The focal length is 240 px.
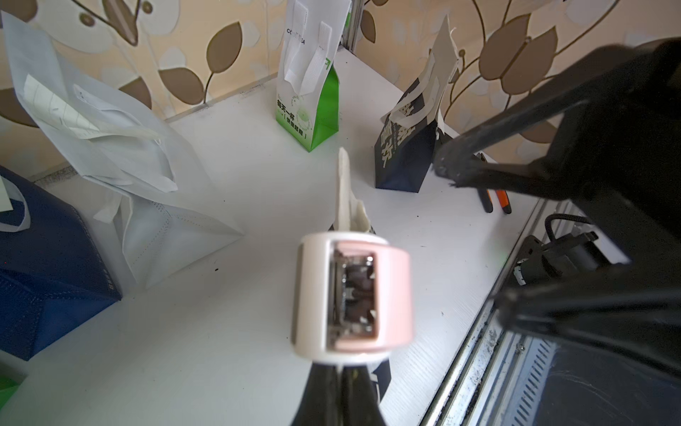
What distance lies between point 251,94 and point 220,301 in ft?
1.552

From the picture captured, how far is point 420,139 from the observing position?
0.407 m

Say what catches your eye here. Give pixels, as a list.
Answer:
- pink stapler (352, 299)

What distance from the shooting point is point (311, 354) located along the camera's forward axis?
8.0 cm

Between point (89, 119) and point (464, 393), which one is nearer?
point (89, 119)

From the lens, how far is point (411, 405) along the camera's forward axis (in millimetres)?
345

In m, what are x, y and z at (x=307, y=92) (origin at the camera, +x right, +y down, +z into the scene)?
(-0.060, -0.210, 0.442)

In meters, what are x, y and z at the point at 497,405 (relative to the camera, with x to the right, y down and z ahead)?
(0.238, 0.273, 0.358)

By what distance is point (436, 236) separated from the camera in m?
0.486

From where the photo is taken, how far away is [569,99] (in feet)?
0.366

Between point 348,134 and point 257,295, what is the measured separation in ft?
1.302

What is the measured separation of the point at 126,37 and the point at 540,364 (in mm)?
877

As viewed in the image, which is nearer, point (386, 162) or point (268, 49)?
point (386, 162)

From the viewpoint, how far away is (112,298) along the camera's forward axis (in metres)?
0.334

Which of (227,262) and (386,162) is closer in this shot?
(227,262)

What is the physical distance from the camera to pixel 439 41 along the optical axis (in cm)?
36.3

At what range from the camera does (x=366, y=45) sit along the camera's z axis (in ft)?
2.600

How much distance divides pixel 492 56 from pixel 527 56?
0.072m
